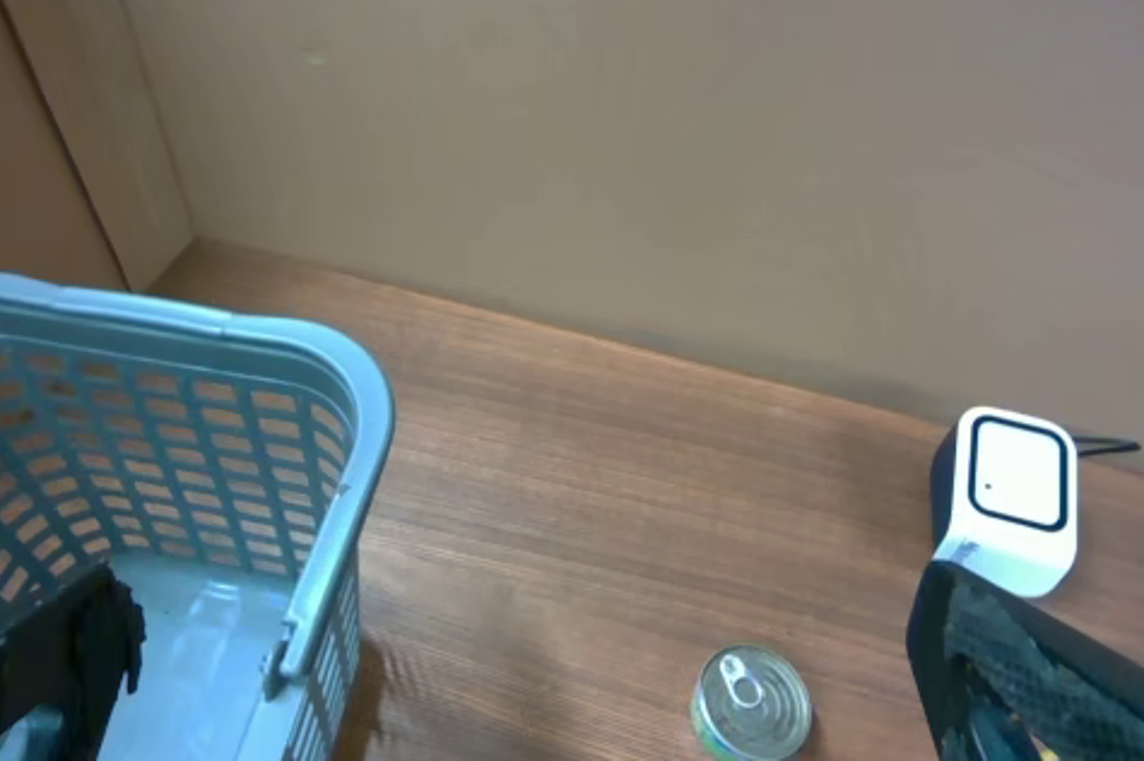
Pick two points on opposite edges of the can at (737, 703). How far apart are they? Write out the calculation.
Physical span ≈ 7.9 cm
Endpoints: (692, 703), (810, 703)
Apparent span = 810 - 692 = 118 px
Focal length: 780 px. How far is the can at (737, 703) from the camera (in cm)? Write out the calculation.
Depth = focal length * physical span / apparent span = 780 * 7.9 / 118 = 52.2 cm
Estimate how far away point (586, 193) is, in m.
0.697
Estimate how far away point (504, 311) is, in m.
0.833
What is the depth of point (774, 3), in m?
0.534
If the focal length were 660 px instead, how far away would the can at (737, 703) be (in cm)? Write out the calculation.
Depth = focal length * physical span / apparent span = 660 * 7.9 / 118 = 44.2 cm
